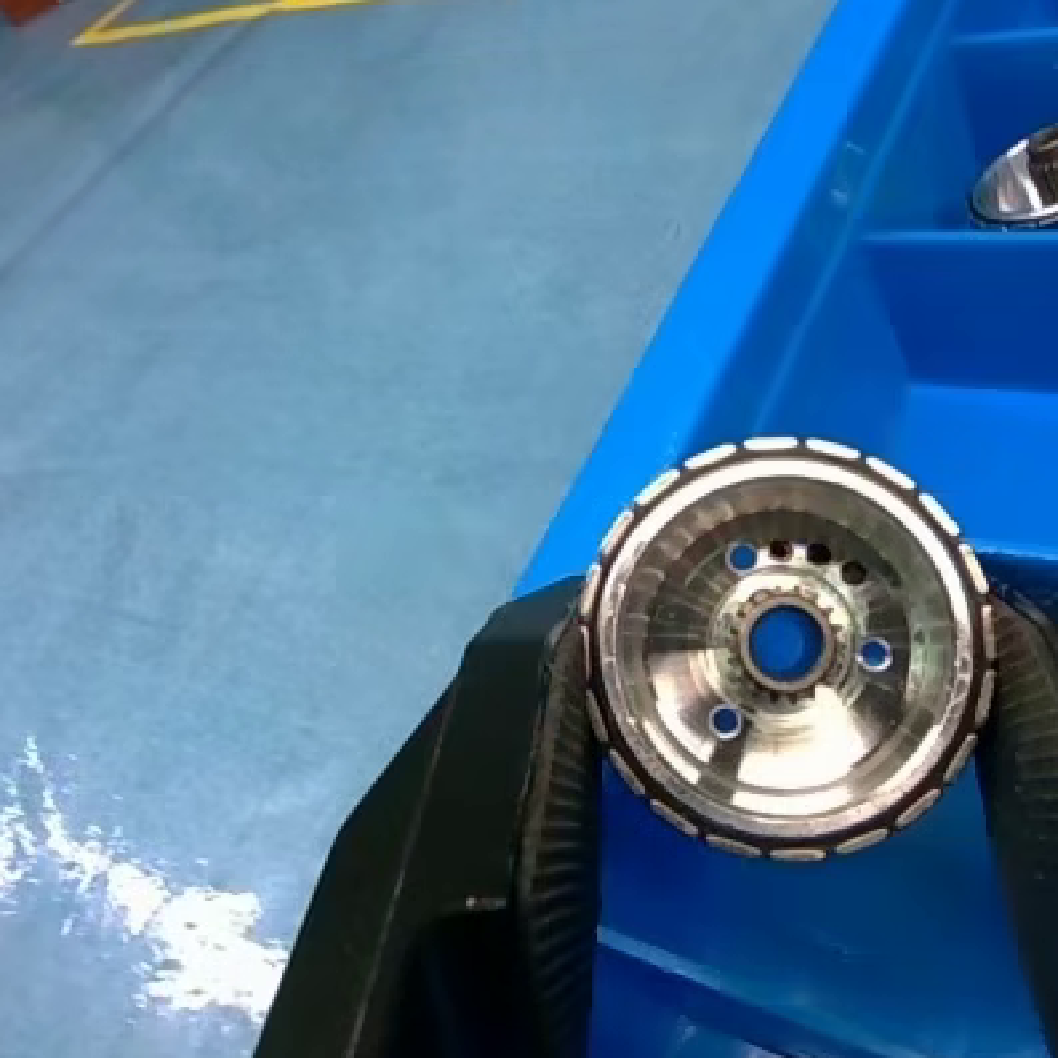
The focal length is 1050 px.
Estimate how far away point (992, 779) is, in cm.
8.9
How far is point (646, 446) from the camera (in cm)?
13.0
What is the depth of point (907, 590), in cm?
9.2
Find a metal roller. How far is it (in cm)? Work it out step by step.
Location: (787, 614)
Opposite edges: (771, 437), (806, 859)
Span in the image = sqrt((806 - 771)^2 + (859 - 437)^2) = 423 px
True span ≈ 3.7 cm
Distance from the camera = focal length * true span / span in the image = 1050 * 3.7 / 423 = 9.2 cm
